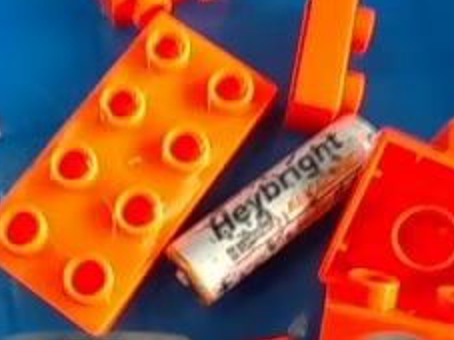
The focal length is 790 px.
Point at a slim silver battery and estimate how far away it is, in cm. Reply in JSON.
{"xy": [247, 231], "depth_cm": 15.0}
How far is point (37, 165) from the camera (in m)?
0.155
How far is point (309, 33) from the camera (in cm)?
16.5
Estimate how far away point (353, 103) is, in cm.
16.5
